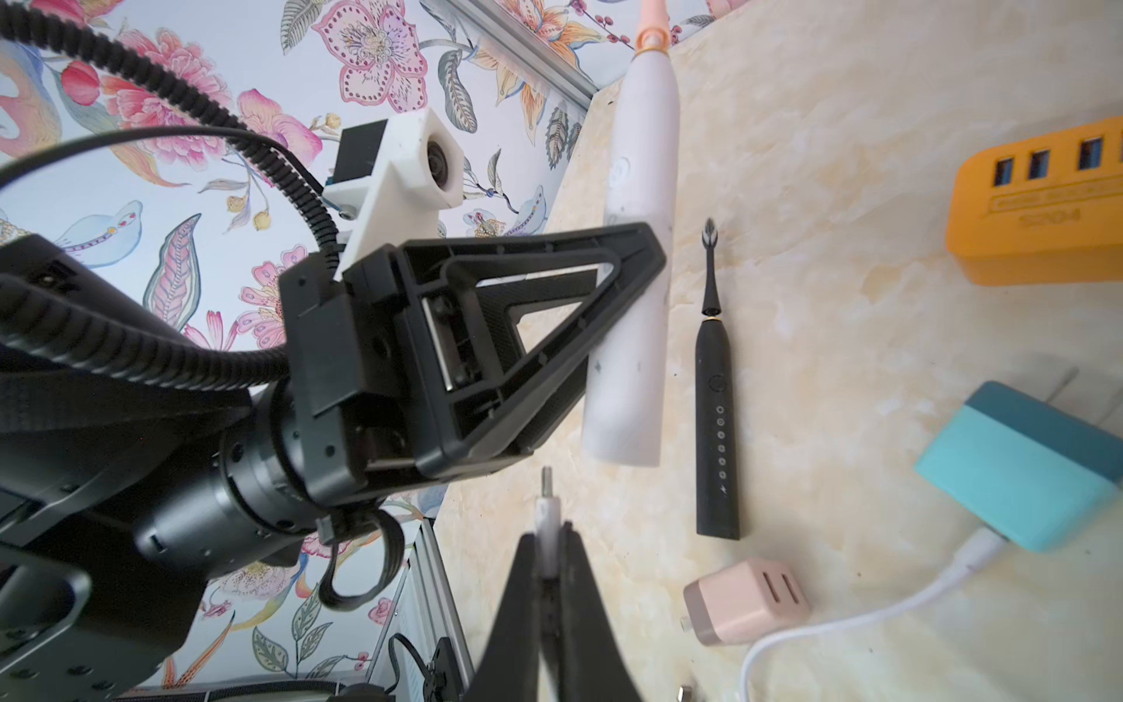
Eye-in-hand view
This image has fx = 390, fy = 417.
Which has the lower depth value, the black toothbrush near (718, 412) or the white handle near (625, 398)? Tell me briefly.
the white handle

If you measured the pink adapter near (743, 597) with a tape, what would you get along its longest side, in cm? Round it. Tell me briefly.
Best guess, 6 cm.

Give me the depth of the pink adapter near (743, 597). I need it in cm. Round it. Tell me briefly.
Maybe 19 cm.

